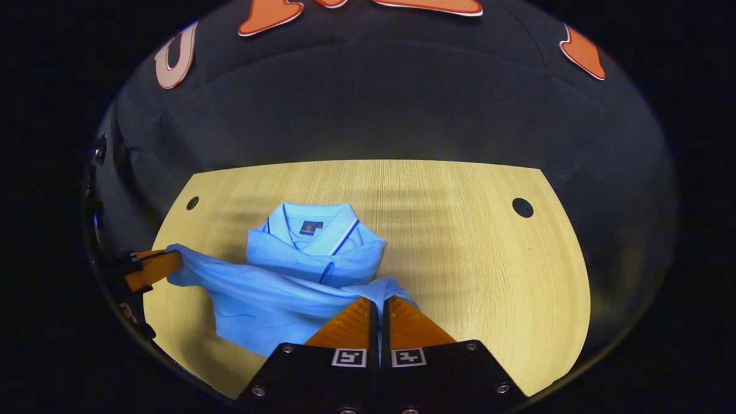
Measured from the camera, the wooden table at (474,247) is 11.5 inches away.
Measured from the camera, the light blue polo shirt at (274,290) is 6.8 inches away.
Measured from the camera, pixel (518,272) is 9.7 inches away.
Measured from the camera, pixel (388,67) is 9.1 inches away.
Measured from the camera, pixel (414,169) is 17.0 inches away.
Measured from the camera, pixel (315,138) is 15.5 inches away.
Of the two, pixel (407,113) and pixel (376,190), the one nearest the camera is pixel (407,113).
Looking through the camera, pixel (425,115) is about 12.4 inches away.
